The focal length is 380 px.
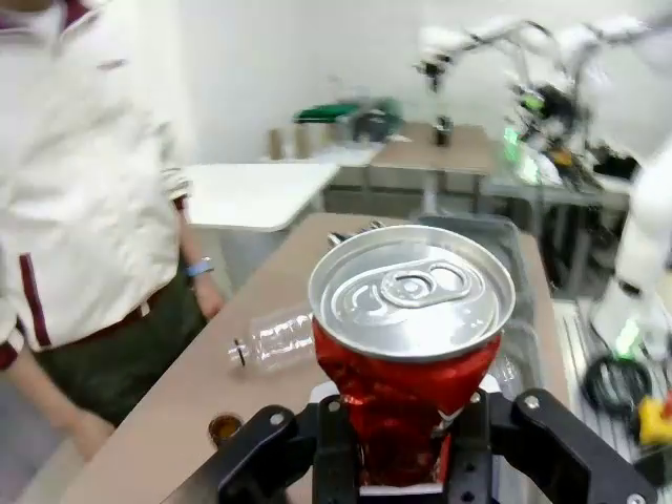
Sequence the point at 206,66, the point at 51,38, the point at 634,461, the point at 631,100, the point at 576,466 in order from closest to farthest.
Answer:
the point at 576,466, the point at 51,38, the point at 634,461, the point at 206,66, the point at 631,100

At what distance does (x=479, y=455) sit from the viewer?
0.258 feet

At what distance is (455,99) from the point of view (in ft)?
7.280

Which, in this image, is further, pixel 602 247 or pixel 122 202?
pixel 602 247

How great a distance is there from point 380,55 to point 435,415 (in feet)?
8.407

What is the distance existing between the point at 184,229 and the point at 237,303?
0.182 meters

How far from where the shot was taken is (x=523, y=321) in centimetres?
46.6

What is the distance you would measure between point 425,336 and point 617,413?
71.5 cm

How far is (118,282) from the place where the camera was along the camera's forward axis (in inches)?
20.07

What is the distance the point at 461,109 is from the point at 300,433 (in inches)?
98.40

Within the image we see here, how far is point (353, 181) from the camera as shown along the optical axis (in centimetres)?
300.4

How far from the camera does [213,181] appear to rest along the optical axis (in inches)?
54.82

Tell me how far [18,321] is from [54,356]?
83 mm

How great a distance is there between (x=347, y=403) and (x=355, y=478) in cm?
1.9

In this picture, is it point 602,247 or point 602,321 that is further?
point 602,247

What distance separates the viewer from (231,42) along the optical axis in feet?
5.525

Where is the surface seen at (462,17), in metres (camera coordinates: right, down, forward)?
(0.792, -1.506, 1.963)

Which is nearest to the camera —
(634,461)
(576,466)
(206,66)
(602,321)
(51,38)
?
(576,466)

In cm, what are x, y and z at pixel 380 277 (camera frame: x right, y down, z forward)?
(1.2, 0.5, 9.8)

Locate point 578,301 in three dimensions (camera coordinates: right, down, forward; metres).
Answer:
(0.592, 0.108, 0.797)

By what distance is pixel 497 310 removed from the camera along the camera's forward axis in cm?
8.6

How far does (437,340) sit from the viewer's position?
3.14 inches

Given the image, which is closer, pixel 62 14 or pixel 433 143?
pixel 62 14
